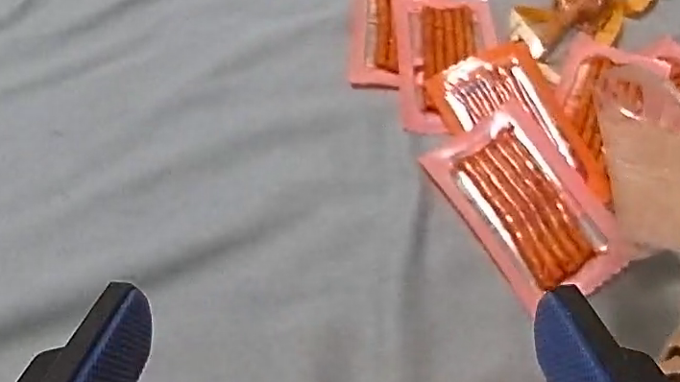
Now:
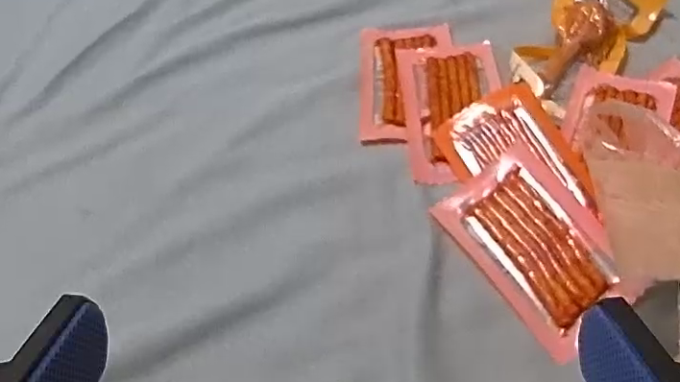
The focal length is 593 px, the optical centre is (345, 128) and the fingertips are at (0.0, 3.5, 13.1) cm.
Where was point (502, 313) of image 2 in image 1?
[487, 270]
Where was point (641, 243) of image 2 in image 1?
[647, 209]
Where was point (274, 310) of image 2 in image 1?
[249, 248]
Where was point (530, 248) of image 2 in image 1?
[519, 207]
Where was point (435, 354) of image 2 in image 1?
[416, 306]
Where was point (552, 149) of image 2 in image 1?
[546, 111]
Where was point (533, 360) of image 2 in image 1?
[514, 320]
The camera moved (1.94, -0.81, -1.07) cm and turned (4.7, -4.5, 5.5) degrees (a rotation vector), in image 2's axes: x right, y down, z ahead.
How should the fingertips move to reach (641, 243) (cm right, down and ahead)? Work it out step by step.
In image 1: (647, 209)
Lens distortion: large, but it mostly cancels out here
Without the rotation = (647, 209) rotated by (-4.7, 4.5, -5.5) degrees = (722, 230)
Shift in x = 722 - 641 = 81 px
Pixels from centre = 722 - 345 = 377 px
Depth = (focal length * move right - pixels from centre * move ahead) / shift = (593 * 1.94 - 377 * (-1.07)) / 81 = (1150.42 - (-403.39)) / 81 = 1553.81 / 81 = 19.2 cm
Right of the camera ~ 10.7 cm
Down from the camera ~ 4.1 cm
Offset = (right, down, depth) - fingertips = (10.7, 4.1, 19.2) - (0.0, 3.5, 13.1) = (10.7, 0.6, 6.1) cm
Would the fingertips close on that exact spot? no
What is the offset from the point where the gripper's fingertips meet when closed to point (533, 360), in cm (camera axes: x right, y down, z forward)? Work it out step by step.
In image 1: (514, 320)
Lens distortion: too large to triangulate
Depth ~ 25.9 cm
Right of the camera ~ 9.0 cm
Down from the camera ~ 11.1 cm
Offset = (right, down, depth) - fingertips = (9.0, 11.1, 25.9) - (0.0, 3.5, 13.1) = (9.0, 7.6, 12.8) cm
Would the fingertips close on that exact spot? no
